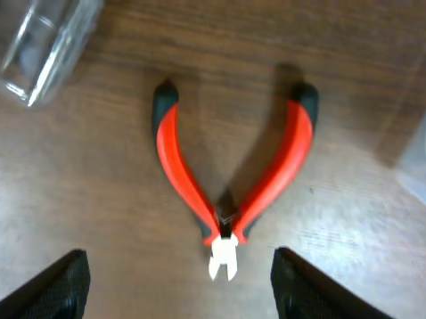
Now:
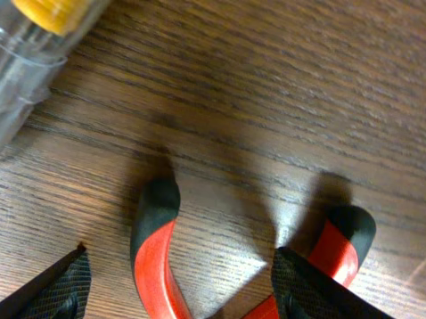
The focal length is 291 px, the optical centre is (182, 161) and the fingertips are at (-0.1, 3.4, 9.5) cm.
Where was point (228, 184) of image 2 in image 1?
[217, 84]
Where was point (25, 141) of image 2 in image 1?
[82, 69]
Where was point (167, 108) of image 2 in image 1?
[170, 33]
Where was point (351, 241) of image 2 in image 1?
[301, 102]
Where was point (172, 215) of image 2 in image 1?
[173, 100]
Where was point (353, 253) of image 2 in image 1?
[304, 113]
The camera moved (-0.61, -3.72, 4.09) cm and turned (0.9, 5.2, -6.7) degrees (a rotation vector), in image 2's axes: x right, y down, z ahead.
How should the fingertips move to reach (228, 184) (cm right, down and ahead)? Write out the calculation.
In image 1: (217, 84)
Lens distortion: small
Without the rotation = (217, 84) rotated by (-0.9, -5.2, 6.7) degrees = (199, 92)
Disparity in y = 92 - 184 = -92 px
Pixels from centre = 92 - 161 = -69 px
Depth = (focal length * move down - pixels from centre * move ahead) / disparity = (291 * (-3.72) - (-69) * 4.09) / (-92) = (-1082.52 - (-282.21)) / (-92) = -800.31 / (-92) = 8.7 cm
Right of the camera = (x - centre x) * depth / focal length = (228 - 182) * 8.7 / 291 = 1.4 cm
Down from the camera = (y - centre y) * depth / focal length = (184 - 161) * 8.7 / 291 = 0.7 cm
From the fingertips = (right, down, depth) - fingertips = (1.4, 0.7, 8.7) - (-0.1, 3.4, 9.5) = (1.5, -2.7, -0.8) cm
Between the fingers? no
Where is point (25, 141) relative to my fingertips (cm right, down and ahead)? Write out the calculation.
In image 1: (82, 69)
Lens distortion: small
Without the rotation = (82, 69) rotated by (-0.9, -5.2, 6.7) degrees = (64, 58)
Disparity in y = 58 - 141 = -83 px
Pixels from centre = 58 - 161 = -103 px
Depth = (focal length * move down - pixels from centre * move ahead) / disparity = (291 * (-3.72) - (-103) * 4.09) / (-83) = (-1082.52 - (-421.27)) / (-83) = -661.25 / (-83) = 8.0 cm
Right of the camera = (x - centre x) * depth / focal length = (25 - 182) * 8.0 / 291 = -4.3 cm
Down from the camera = (y - centre y) * depth / focal length = (141 - 161) * 8.0 / 291 = -0.5 cm
From the fingertips = (right, down, depth) - fingertips = (-4.3, -0.5, 8.0) - (-0.1, 3.4, 9.5) = (-4.2, -3.9, -1.5) cm
Between the fingers? no
